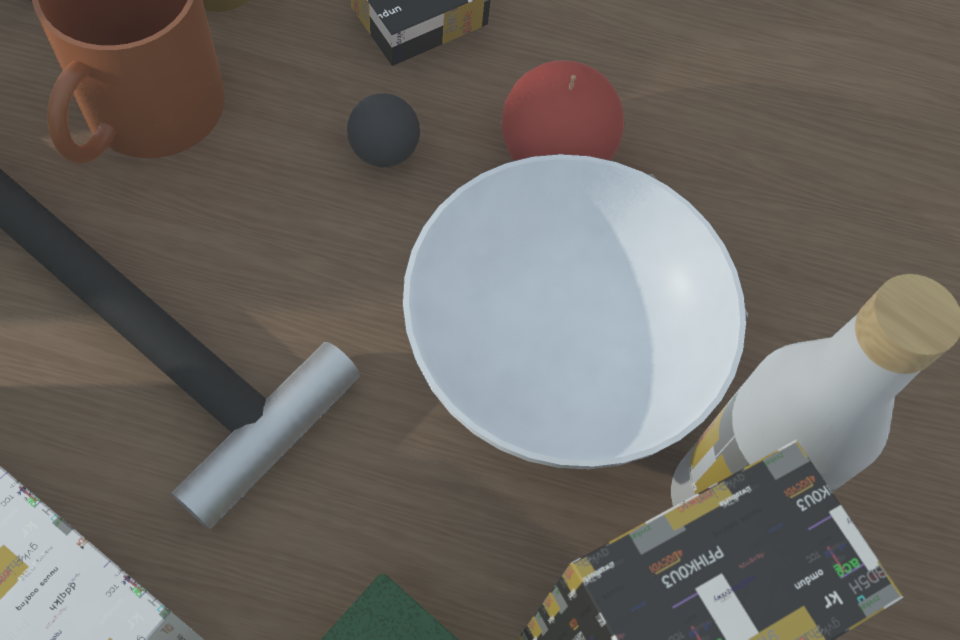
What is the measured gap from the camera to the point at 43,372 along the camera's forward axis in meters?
0.567

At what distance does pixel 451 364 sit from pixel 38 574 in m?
0.228

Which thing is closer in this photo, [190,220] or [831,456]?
[831,456]

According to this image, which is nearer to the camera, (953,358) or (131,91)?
(131,91)

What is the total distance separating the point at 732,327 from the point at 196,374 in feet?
0.920

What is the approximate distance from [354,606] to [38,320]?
242mm

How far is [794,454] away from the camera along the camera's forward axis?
1.261ft

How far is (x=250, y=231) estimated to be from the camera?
0.611 m

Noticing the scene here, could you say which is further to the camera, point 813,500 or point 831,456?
point 831,456

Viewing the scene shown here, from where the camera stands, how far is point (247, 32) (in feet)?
2.201

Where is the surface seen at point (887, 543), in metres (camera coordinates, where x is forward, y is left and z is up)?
(0.559, -0.216, -0.118)

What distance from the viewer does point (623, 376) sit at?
584mm

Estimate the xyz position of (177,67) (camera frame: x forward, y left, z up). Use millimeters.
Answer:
(571, 164, 137)

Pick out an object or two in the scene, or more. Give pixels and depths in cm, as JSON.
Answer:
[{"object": "mug", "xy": [134, 80], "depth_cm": 56.2}, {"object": "hammer", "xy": [185, 362], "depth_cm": 54.8}]

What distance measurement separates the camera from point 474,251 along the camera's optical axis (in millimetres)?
594

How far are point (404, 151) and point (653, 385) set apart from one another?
0.641 feet

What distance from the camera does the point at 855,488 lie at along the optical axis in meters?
0.571

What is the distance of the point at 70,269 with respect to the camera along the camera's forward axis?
1.861 ft
